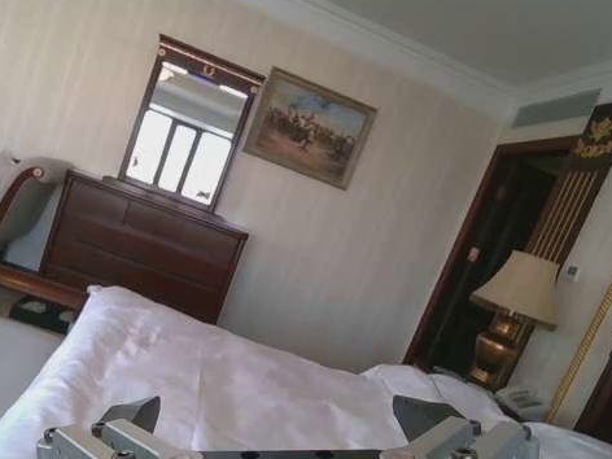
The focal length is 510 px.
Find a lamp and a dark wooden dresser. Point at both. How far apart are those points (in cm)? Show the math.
Lamp: pixel (520, 289), depth: about 252.0 cm
Dark wooden dresser: pixel (119, 234), depth: about 315.4 cm
Gap across the image: about 217.0 cm
Depth gap = 315.4 - 252.0 = 63.4 cm
Total distance = sqrt(gap across the image^2 + depth gap^2) = sqrt(217.0^2 + 63.4^2) = 226.1 cm
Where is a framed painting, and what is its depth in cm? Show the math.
Location: (309, 130)
Opposite edges: (258, 108), (362, 149)
Span in the image = sqrt((362 - 258)^2 + (149 - 108)^2) = 112 px
Actual span: about 79.8 cm
Distance = focal length * actual span / span in the image = 510 * 79.8 / 112 = 363.4 cm
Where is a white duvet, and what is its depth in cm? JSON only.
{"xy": [235, 393], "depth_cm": 124.8}
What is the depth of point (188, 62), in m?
3.375
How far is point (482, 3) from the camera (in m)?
2.745
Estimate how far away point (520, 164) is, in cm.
361.9
